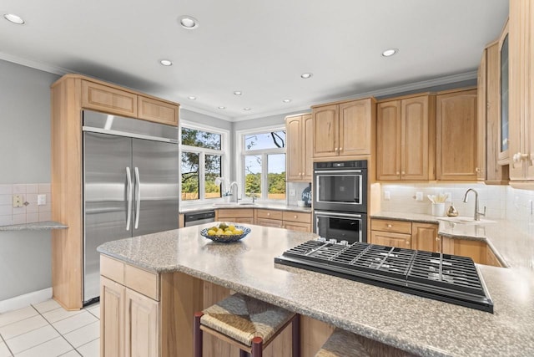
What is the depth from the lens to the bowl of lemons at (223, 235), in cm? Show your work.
Edge pixels: (200, 232), (250, 232)
Physical size across the line of sight ≈ 35.0 cm
Size in the image = 250 - 200 = 50 px
Focal length ≈ 270 px
Distance from the camera = focal length · physical size / size in the image = 270 · 35.0 / 50 = 189.0 cm
